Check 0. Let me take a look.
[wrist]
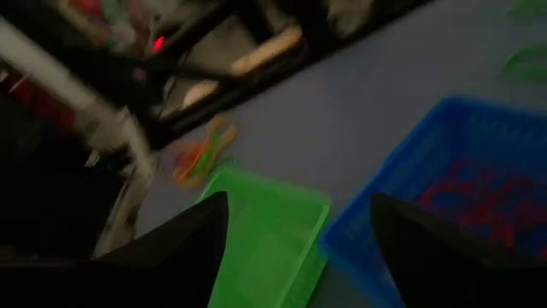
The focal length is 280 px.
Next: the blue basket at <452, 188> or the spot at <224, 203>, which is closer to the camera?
spot at <224, 203>
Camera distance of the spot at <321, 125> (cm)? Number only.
35.7
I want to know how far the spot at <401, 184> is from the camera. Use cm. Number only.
21.5
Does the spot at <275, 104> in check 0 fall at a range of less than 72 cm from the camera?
yes
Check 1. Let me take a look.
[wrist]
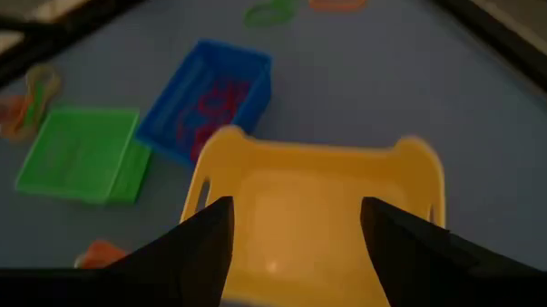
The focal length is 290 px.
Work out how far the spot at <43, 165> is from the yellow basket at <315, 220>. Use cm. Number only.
36.2
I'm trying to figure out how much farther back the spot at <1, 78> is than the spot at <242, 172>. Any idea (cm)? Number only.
22.3
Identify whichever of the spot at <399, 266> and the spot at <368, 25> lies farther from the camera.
spot at <368, 25>
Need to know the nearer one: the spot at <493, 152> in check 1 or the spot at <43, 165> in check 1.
spot at <493, 152> in check 1
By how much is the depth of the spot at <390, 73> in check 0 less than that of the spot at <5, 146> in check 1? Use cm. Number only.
13.7
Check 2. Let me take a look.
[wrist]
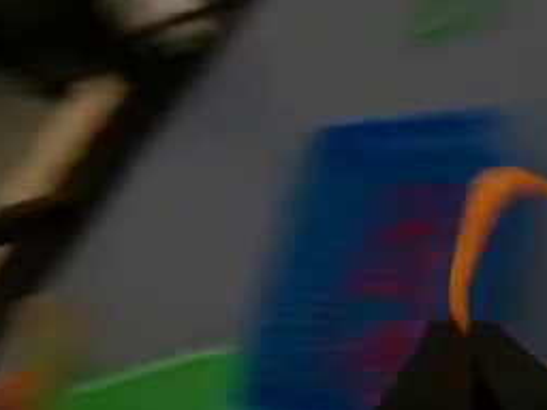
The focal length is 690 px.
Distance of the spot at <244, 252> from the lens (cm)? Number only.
46.8
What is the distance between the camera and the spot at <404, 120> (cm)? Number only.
32.5
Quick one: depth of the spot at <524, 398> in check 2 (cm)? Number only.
7.3
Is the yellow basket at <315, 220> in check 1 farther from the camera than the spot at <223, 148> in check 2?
no
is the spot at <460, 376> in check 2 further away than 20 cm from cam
no
